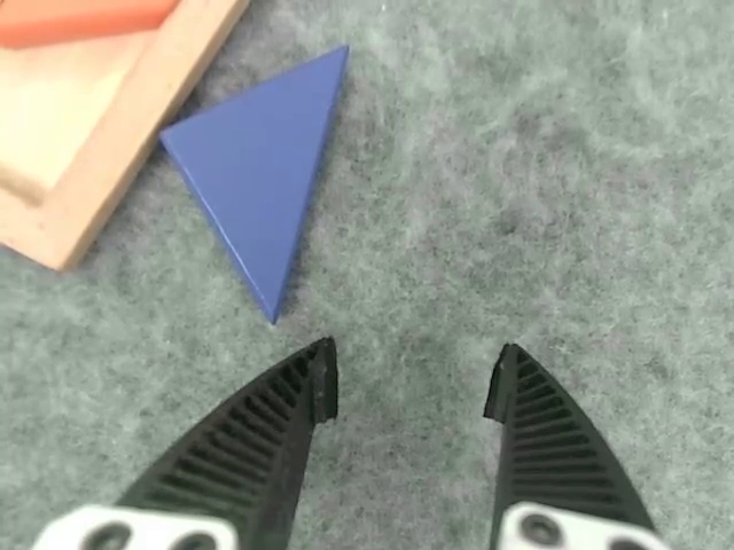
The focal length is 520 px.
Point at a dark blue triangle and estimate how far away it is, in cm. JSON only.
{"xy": [248, 154], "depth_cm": 11.4}
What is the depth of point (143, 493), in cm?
7.9
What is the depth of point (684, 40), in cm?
14.7
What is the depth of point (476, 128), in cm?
13.6
